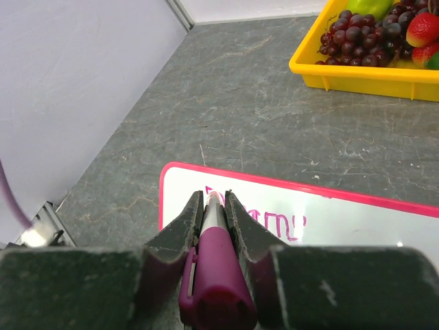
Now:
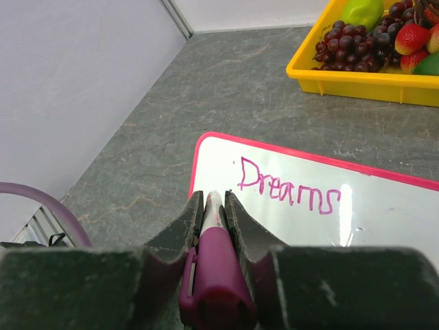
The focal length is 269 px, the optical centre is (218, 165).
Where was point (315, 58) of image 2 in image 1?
[320, 50]
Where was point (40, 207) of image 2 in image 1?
[43, 206]
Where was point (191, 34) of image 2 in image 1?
[191, 25]
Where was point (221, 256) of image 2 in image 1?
on the gripper
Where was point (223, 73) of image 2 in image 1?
[225, 67]
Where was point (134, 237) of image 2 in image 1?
[135, 239]
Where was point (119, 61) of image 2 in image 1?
[118, 56]
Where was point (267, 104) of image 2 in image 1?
[269, 100]
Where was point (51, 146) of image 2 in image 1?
[52, 144]
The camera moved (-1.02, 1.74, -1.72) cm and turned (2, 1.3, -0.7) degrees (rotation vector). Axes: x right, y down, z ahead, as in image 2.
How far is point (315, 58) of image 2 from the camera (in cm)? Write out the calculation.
Same point in image 1: (320, 50)
Lens distortion: small
Without the rotation = (320, 50) rotated by (-2, -1.3, 0.7) degrees = (313, 63)
Parallax in y = 63 - 58 = 5 px, too small to triangulate
Estimated depth ≈ 50.1 cm
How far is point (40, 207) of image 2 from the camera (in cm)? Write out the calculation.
Same point in image 1: (43, 206)
Lens distortion: small
Without the rotation = (43, 206) rotated by (-2, -1.3, 0.7) degrees = (33, 214)
Parallax in x = 33 - 40 = -7 px, too small to triangulate
Estimated depth ≈ 77.9 cm
